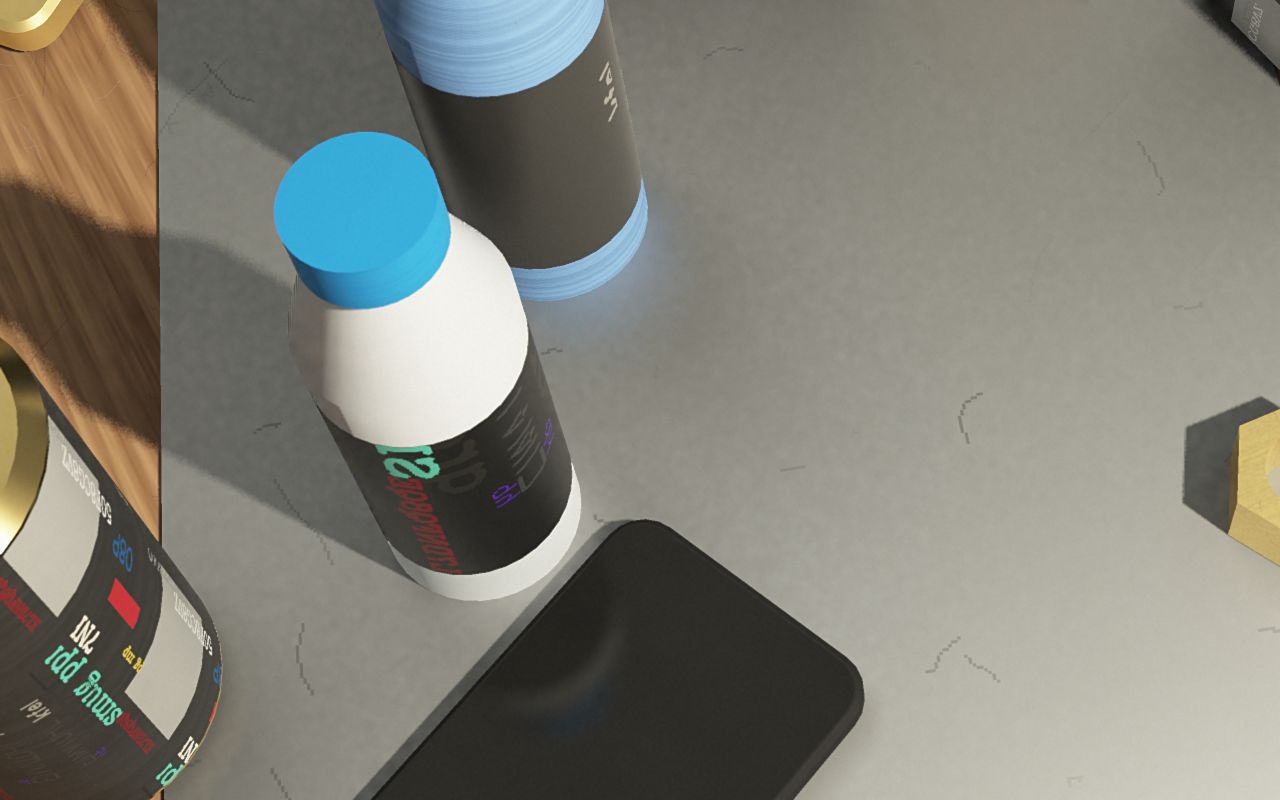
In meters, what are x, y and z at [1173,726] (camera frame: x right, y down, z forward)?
(0.113, 0.069, 0.475)

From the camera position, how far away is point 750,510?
510 millimetres

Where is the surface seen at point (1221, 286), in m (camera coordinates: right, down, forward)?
(0.136, -0.027, 0.523)

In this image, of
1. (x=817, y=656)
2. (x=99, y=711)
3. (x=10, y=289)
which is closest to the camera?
(x=99, y=711)

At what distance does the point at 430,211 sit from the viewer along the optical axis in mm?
399

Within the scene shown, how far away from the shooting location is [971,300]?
529mm

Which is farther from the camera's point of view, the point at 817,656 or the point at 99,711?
the point at 817,656

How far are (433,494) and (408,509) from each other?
0.011 metres

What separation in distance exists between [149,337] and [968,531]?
8.11 inches

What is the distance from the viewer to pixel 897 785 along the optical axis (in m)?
0.476

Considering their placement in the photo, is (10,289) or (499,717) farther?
(10,289)

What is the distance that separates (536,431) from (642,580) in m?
0.052

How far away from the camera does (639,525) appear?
502mm

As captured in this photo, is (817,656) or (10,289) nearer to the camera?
(817,656)

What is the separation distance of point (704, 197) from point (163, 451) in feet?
0.475

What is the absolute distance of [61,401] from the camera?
0.546 m

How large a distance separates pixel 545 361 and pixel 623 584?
66 mm

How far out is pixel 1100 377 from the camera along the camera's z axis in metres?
0.516

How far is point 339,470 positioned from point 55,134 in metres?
0.132

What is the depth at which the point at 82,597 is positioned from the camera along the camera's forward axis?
1.387 ft

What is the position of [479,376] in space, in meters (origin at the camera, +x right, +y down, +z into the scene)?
(-0.031, -0.004, 0.428)

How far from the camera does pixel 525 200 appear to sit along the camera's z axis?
1.648 feet

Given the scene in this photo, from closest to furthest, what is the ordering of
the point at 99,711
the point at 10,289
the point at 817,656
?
the point at 99,711 → the point at 817,656 → the point at 10,289
